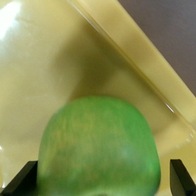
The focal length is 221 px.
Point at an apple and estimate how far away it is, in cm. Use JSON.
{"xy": [98, 157], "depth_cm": 11.6}
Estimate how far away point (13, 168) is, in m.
0.213
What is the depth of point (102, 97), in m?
0.154
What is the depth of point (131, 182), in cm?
11.7
